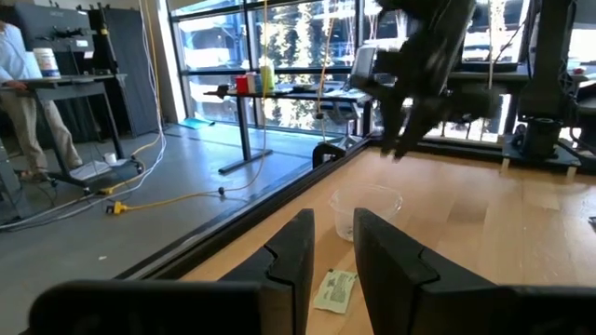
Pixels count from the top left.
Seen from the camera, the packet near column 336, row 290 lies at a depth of 12.7 inches.
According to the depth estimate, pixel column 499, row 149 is 27.4 inches from the camera.
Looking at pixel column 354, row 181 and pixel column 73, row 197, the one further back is pixel column 73, row 197.
